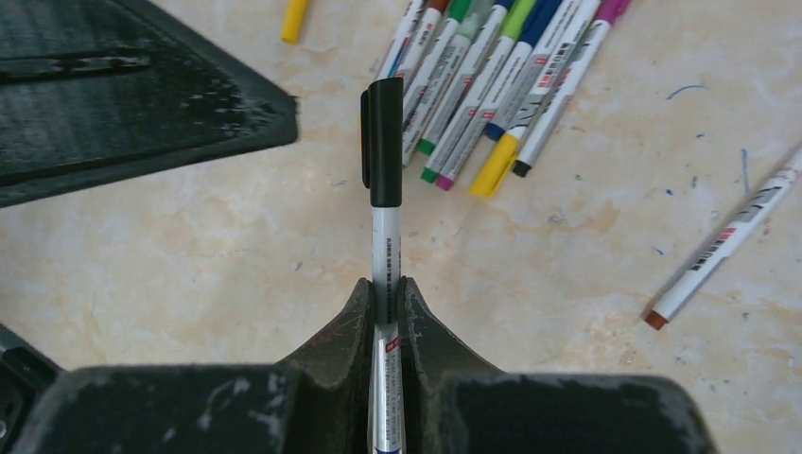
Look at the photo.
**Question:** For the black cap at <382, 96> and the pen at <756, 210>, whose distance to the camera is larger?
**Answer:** The more distant is the pen.

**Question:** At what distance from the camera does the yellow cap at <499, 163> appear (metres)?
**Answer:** That's 0.245m.

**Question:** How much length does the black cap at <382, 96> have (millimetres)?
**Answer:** Probably 41mm.

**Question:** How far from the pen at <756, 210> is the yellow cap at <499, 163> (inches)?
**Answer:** approx 5.3in

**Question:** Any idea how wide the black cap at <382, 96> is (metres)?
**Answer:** 0.013m or so.

